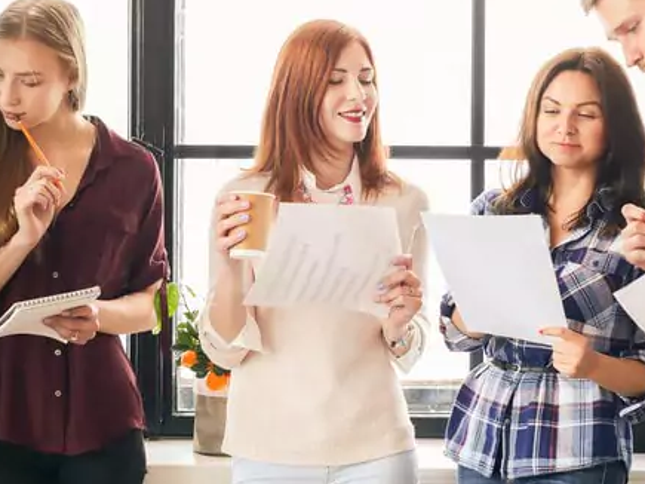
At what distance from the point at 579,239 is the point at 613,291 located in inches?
4.4

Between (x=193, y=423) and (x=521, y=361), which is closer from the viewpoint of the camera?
(x=521, y=361)

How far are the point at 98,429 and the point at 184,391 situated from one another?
77cm

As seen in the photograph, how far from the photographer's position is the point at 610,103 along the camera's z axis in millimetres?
2151

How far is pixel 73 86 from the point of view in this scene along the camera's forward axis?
2069 millimetres

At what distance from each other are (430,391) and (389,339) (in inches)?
28.9

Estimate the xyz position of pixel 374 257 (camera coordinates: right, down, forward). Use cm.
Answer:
(9, 3, 188)

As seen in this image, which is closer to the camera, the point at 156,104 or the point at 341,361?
the point at 341,361

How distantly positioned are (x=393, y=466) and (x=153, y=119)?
1.07m

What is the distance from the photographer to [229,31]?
2.75 meters

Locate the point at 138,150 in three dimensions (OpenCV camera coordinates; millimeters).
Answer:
(-353, -175, 2152)

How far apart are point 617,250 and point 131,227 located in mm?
883

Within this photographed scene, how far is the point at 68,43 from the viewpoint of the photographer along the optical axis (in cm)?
202

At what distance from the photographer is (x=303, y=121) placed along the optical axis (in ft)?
6.89

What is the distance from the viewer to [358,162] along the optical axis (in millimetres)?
2191

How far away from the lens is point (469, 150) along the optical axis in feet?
9.01

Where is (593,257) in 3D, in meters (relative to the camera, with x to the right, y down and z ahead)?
(0.50, 0.03, 2.09)

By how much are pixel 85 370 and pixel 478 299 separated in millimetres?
709

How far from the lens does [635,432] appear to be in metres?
2.72

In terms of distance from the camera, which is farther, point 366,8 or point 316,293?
point 366,8

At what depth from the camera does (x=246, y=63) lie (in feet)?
9.04
